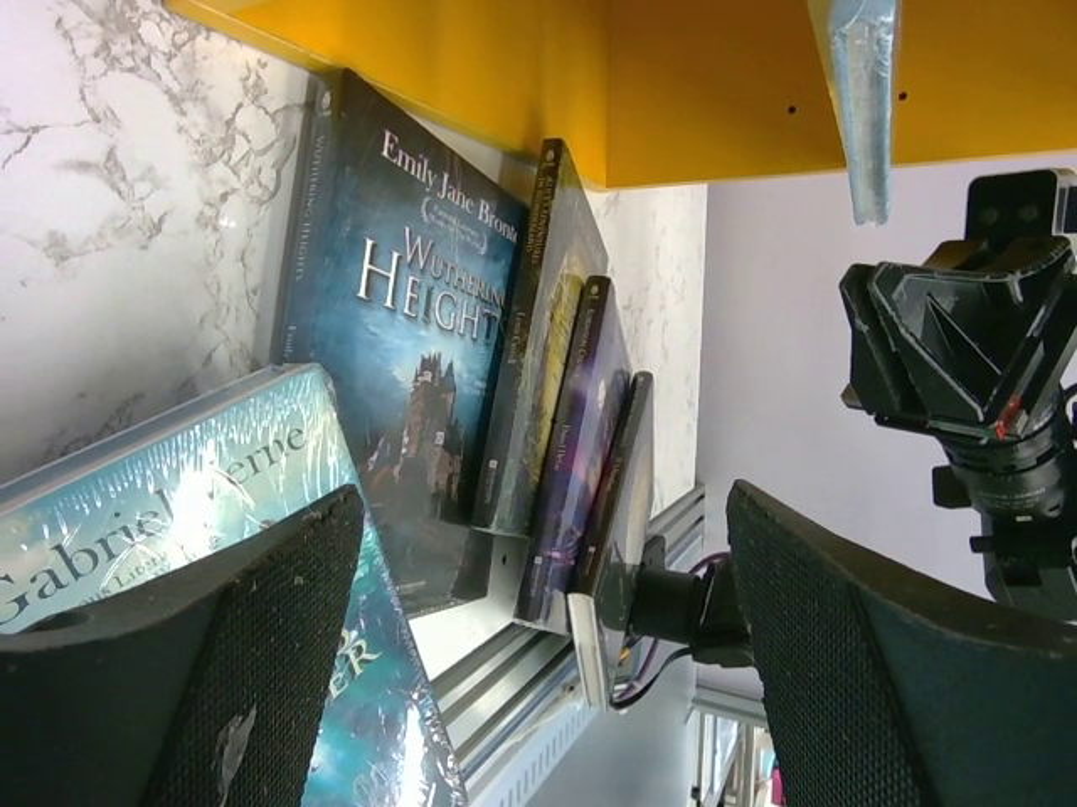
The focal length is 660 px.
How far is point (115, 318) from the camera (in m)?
0.195
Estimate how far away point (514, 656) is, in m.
0.434
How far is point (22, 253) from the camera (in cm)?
17.3
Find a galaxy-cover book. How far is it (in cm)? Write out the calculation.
Location: (596, 379)
Edge pixels: (543, 627), (614, 297)
Apparent size = √((614 − 543)² + (627 − 297)²) = 338 px
True size ≈ 21.1 cm
Depth = focal length × true size / apparent size = 660 × 21.1 / 338 = 41.2 cm
